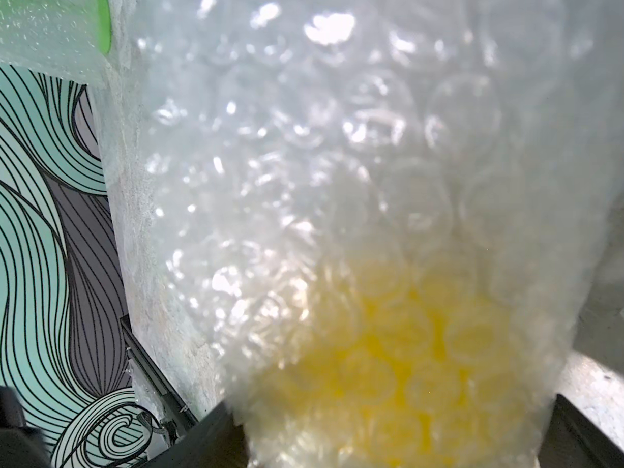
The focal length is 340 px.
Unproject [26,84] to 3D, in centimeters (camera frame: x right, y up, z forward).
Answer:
(-37.0, 18.9, 54.9)

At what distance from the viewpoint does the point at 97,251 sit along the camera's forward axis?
0.64 metres

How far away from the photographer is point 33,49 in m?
0.38

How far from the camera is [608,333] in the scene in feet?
0.28

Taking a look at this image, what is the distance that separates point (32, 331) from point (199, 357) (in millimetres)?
390

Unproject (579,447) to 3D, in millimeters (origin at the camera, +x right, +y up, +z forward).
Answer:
(59, -45, 67)

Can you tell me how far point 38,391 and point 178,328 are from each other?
39.1 cm

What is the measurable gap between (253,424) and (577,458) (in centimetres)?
7.6

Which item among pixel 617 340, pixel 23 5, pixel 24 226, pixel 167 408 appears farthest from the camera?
pixel 24 226

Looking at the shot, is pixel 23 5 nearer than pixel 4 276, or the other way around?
pixel 23 5

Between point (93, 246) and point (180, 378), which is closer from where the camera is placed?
point (180, 378)

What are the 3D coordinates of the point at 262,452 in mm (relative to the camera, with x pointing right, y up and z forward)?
(-11, -50, 91)

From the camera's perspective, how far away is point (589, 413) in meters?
0.10

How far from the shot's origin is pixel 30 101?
55.5cm

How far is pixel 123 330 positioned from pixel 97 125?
0.33m

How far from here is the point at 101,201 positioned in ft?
2.03

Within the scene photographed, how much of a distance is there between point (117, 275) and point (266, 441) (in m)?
0.64

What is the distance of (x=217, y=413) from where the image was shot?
0.311 ft

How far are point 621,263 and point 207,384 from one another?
14.42 inches

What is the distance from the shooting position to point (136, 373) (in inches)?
25.37

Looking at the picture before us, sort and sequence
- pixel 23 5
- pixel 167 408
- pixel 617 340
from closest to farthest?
pixel 617 340 → pixel 23 5 → pixel 167 408

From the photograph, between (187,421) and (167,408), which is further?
(167,408)

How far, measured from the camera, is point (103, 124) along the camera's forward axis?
0.48 m
